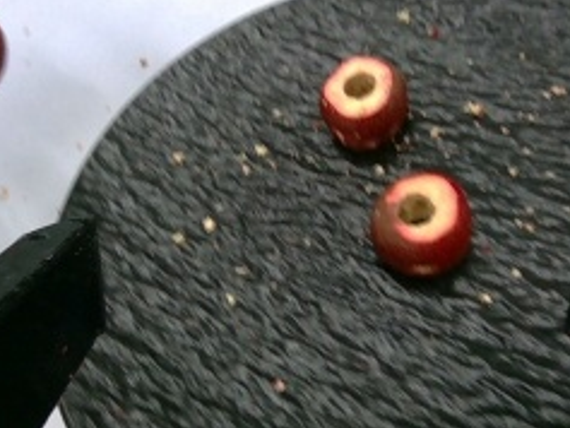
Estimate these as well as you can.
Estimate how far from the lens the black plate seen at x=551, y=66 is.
17.1 cm
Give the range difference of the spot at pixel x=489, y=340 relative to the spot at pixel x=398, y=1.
-7.0 cm
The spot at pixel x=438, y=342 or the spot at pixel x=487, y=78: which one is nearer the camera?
the spot at pixel x=438, y=342
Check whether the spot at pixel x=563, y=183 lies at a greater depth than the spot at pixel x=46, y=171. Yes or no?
no
